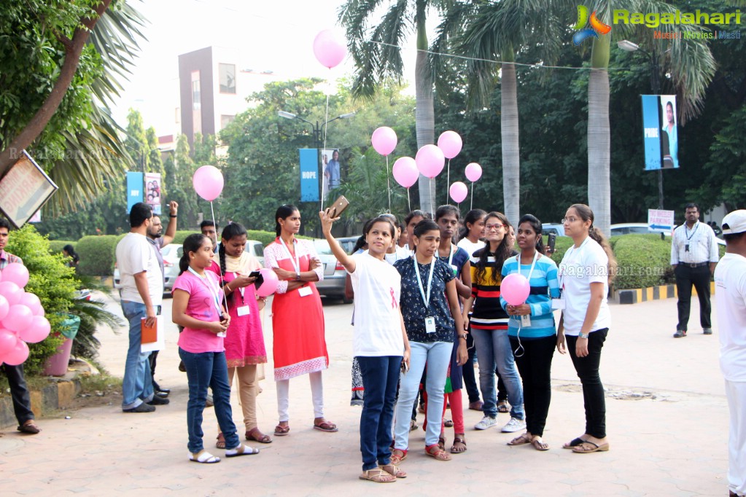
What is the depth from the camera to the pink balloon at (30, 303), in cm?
516.8
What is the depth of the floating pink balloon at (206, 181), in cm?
695.3
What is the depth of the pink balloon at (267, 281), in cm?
567.6
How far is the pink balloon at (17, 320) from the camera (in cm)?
493.4
